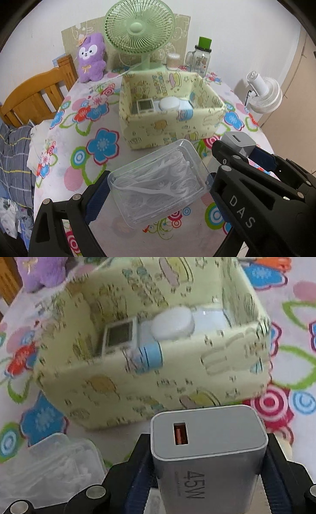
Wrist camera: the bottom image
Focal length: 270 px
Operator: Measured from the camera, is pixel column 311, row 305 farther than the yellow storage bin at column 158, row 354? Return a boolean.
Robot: true
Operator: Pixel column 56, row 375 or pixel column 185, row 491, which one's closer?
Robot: pixel column 185, row 491
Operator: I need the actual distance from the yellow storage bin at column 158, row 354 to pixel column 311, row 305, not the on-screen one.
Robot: 251 mm
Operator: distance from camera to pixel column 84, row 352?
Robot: 297 mm
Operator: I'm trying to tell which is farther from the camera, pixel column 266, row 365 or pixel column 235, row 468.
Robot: pixel column 266, row 365
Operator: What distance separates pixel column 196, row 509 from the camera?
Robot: 119 mm
